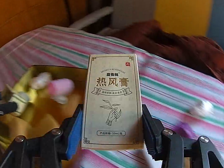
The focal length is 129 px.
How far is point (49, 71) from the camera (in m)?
0.39
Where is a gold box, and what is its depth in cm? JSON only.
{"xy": [70, 71], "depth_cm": 35.9}
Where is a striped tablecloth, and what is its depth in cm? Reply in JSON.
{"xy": [195, 90], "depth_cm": 31.6}
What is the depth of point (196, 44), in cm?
43.9
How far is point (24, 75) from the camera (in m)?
0.36
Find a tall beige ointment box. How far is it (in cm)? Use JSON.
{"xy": [113, 94], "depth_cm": 11.5}
